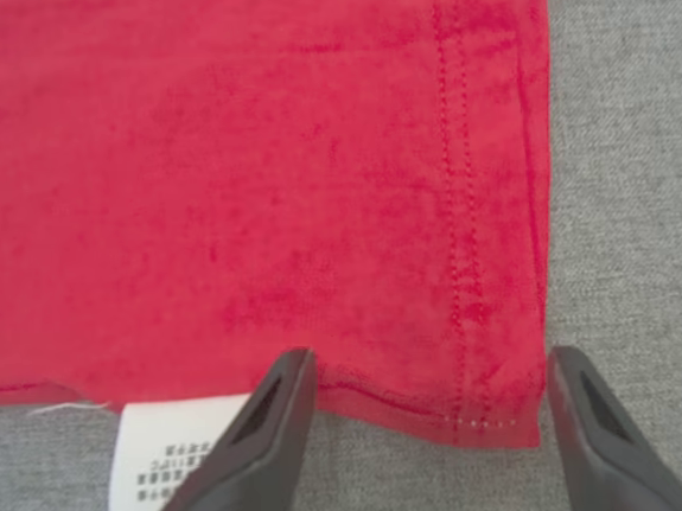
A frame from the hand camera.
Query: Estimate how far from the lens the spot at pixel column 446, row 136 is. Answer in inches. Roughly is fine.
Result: 5 in.
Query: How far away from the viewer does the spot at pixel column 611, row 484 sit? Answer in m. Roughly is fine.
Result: 0.07 m.
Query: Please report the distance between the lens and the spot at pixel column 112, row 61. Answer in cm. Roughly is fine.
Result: 15 cm.
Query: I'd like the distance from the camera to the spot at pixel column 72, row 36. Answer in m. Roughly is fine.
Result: 0.15 m.
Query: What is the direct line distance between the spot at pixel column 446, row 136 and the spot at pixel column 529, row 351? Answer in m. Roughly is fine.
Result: 0.05 m.
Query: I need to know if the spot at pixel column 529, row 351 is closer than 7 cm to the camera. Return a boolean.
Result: False
